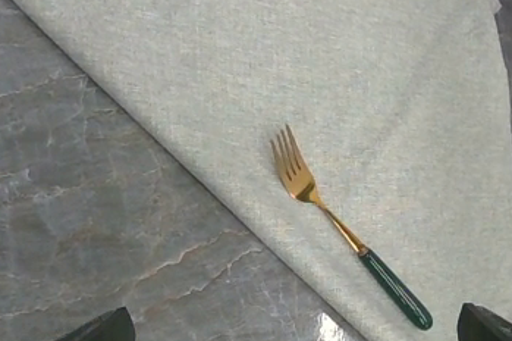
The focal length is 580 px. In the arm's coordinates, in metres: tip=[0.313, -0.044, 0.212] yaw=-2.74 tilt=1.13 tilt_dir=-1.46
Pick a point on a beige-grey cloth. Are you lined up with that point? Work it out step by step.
Beige-grey cloth: at (225, 31)
Where the gripper would land if lowered vertically: (108, 332)
Error right in the picture ~ 0.064 m
Error up in the picture ~ 0.196 m
Picture right, in the arm's axes = (cos(yaw), sin(yaw)) = (cos(-2.74), sin(-2.74)) = (-0.920, -0.391)
Picture up, in the arm's axes = (-sin(yaw), cos(yaw)) = (0.391, -0.920)
Move = error right * picture right + error up * picture up = 0.064 * (-0.920, -0.391) + 0.196 * (0.391, -0.920) = (0.018, -0.205) m
Goal = tip + move = (0.313, -0.044) + (0.018, -0.205) = (0.331, -0.249) m
Length of the move = sqrt(0.018**2 + (-0.205)**2) = 0.206 m
Lined up (within 0.02 m)? 0.206 >= 0.02, so no
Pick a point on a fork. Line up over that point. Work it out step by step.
Fork: at (297, 178)
Where the gripper would land if lowered vertically: (108, 332)
Error right in the picture ~ 0.118 m
Error up in the picture ~ 0.104 m
Picture right, in the arm's axes = (cos(yaw), sin(yaw)) = (cos(-2.74), sin(-2.74)) = (-0.920, -0.391)
Picture up, in the arm's axes = (-sin(yaw), cos(yaw)) = (0.391, -0.920)
Move = error right * picture right + error up * picture up = 0.118 * (-0.920, -0.391) + 0.104 * (0.391, -0.920) = (-0.068, -0.142) m
Goal = tip + move = (0.313, -0.044) + (-0.068, -0.142) = (0.245, -0.186) m
Length of the move = sqrt((-0.068)**2 + (-0.142)**2) = 0.157 m
Lined up before the move (within 0.02 m)? 0.157 >= 0.02, so no
